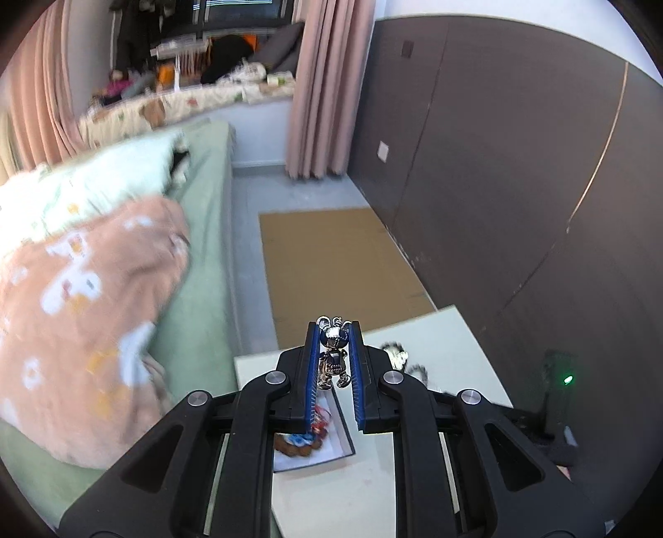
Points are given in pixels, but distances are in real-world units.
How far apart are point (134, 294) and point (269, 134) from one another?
146.9 centimetres

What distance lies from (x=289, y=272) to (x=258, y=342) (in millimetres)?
361

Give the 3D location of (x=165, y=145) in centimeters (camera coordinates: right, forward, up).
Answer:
(-56.8, 66.3, 41.0)

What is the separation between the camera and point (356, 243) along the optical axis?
1.319 meters

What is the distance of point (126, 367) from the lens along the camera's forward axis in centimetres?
25.5

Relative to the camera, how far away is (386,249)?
131.9 cm

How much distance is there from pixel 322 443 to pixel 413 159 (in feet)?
3.868

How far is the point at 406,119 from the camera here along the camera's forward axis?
108.5 cm

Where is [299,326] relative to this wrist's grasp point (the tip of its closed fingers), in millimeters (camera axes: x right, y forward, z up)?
(-123, 816, -196)

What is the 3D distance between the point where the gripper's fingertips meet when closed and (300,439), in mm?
246

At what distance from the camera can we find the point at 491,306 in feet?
2.576

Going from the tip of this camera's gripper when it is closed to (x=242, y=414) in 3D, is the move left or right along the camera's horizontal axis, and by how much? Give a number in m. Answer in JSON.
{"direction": "left", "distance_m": 0.024}

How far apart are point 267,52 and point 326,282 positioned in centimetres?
165.8

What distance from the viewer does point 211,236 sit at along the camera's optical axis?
1.886 feet

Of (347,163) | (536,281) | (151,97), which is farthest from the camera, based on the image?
(347,163)

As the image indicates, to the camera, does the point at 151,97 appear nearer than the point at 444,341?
No

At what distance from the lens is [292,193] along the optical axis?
158.4 centimetres

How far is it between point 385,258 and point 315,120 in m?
0.931

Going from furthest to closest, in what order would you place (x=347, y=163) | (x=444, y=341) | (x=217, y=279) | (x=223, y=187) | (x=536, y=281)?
(x=347, y=163) → (x=223, y=187) → (x=536, y=281) → (x=217, y=279) → (x=444, y=341)

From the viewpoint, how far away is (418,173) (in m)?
1.092

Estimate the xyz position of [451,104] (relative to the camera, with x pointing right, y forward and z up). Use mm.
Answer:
(478, 792, 648)

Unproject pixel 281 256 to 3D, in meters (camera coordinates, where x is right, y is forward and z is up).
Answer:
(-0.237, 1.184, 0.041)

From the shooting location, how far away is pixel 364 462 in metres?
0.285

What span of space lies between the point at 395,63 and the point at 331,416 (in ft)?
5.005

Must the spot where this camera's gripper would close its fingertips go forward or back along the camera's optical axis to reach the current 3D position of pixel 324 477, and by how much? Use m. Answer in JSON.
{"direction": "forward", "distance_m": 0.133}

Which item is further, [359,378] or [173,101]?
[173,101]

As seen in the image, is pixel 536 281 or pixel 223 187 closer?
pixel 536 281
